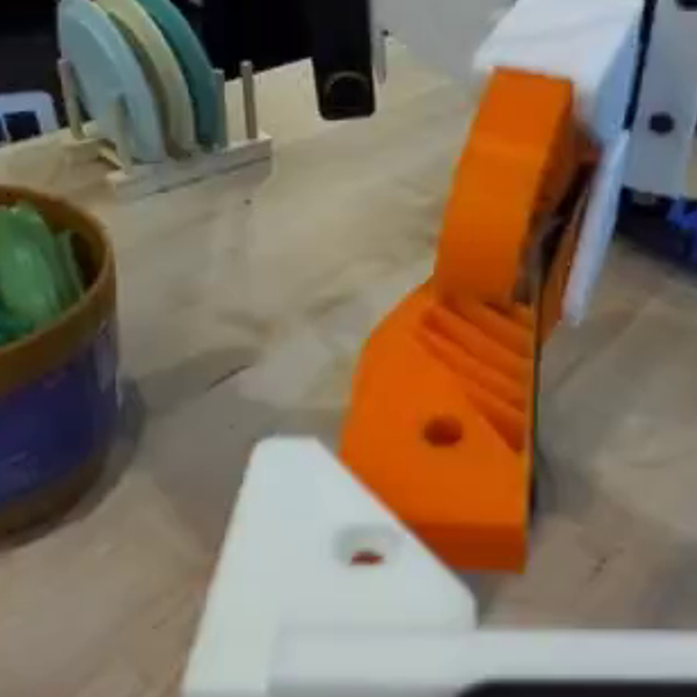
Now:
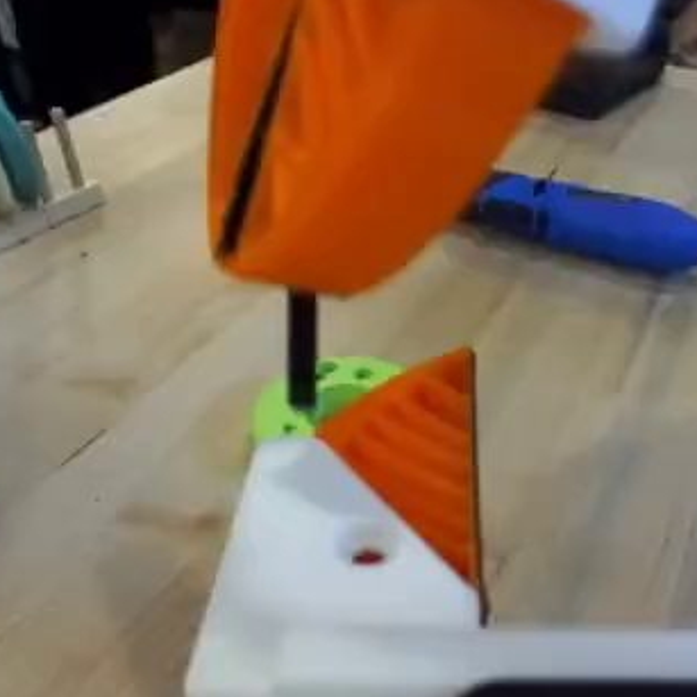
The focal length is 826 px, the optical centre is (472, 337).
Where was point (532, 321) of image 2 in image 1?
[663, 337]
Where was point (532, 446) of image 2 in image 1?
[647, 457]
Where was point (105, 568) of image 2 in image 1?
[232, 490]
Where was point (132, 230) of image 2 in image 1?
[294, 186]
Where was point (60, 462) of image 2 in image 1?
[204, 385]
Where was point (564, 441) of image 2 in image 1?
[680, 459]
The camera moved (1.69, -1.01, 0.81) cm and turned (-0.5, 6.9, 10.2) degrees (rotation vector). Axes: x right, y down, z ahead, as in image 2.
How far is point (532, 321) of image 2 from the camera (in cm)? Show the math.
Match in image 1: (663, 337)
Lens distortion: small
With the camera's turn undone = (663, 337) rotated by (0.5, -6.9, -10.2) degrees = (558, 305)
Parallax in x = 558 - 532 = 26 px
Pixels from centre = 558 - 472 = 86 px
Depth = (focal length * move right - pixels from centre * move ahead) / parallax = (826 * 1.69 - 86 * 0.81) / 26 = (1395.94 - 69.66) / 26 = 1326.28 / 26 = 51.0 cm
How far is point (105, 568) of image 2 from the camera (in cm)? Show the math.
Match in image 1: (232, 490)
Lens distortion: small
With the camera's turn undone = (232, 490) rotated by (0.5, -6.9, -10.2) degrees = (153, 539)
Parallax in x = 153 - 105 = 48 px
Pixels from centre = 153 - 472 = -319 px
Depth = (focal length * move right - pixels from centre * move ahead) / parallax = (826 * 1.69 - (-319) * 0.81) / 48 = (1395.94 - (-258.39)) / 48 = 1654.33 / 48 = 34.5 cm
